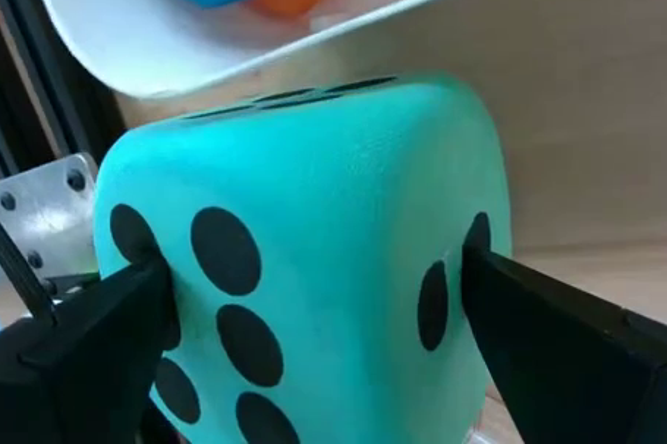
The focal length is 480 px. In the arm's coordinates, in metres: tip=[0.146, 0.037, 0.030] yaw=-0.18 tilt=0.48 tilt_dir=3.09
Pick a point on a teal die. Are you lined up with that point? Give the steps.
Teal die: pixel (304, 254)
Spot straight below the gripper: (322, 267)
Gap right in the image ≈ 0.008 m (measured parallel to the ground, though from here the point appears left of the landing spot)
Gap up in the image ≈ 0.020 m
Image right, in the arm's axes = (cos(yaw), sin(yaw)) = (cos(-0.18), sin(-0.18)) = (0.984, -0.179)
Image up, in the arm's axes = (-sin(yaw), cos(yaw)) = (0.179, 0.984)
Move = gap right × image right + gap up × image up = 0.008 × (0.984, -0.179) + 0.020 × (0.179, 0.984) = (0.011, 0.018) m
Goal = tip + move = (0.146, 0.037) + (0.011, 0.018) = (0.157, 0.055) m
Length of the move = √(0.011² + 0.018²) = 0.021 m
Lined up (within 0.02 m)? 0.021 ≥ 0.02, so no
